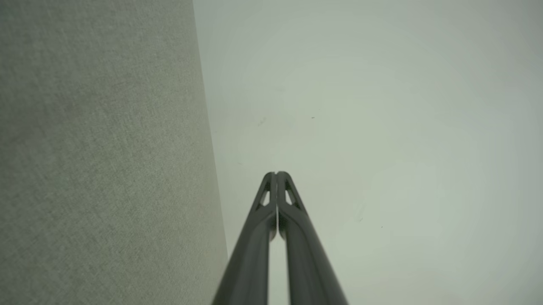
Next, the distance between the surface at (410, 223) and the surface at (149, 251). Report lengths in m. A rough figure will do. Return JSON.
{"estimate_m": 0.81}
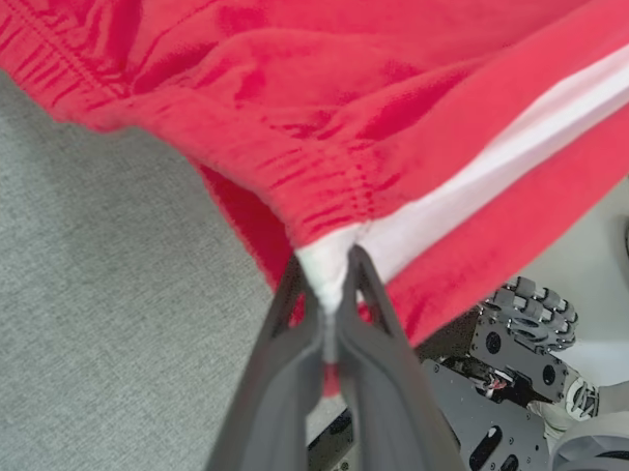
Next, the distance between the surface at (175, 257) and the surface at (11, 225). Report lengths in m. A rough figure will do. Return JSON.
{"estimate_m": 0.05}
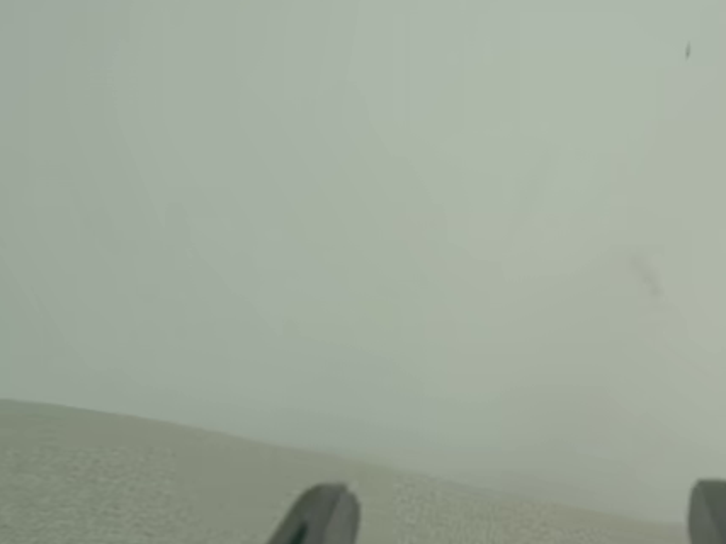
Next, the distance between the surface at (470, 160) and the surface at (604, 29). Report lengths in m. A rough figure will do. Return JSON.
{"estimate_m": 0.12}
